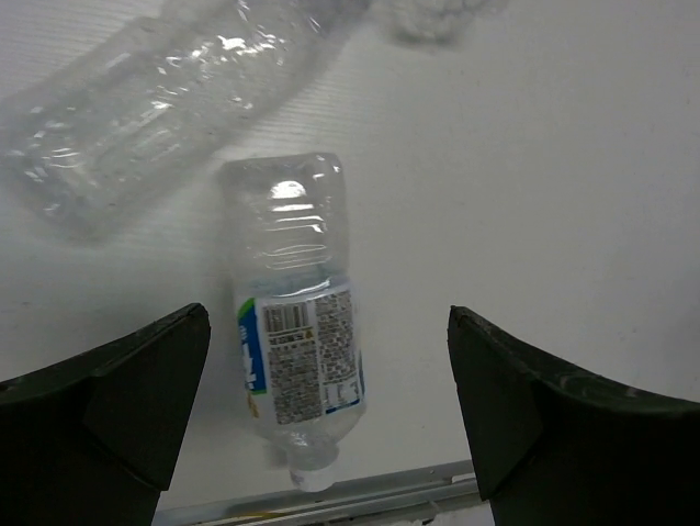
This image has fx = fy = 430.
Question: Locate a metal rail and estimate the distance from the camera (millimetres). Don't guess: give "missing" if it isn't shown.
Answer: <360, 493>, 323 mm

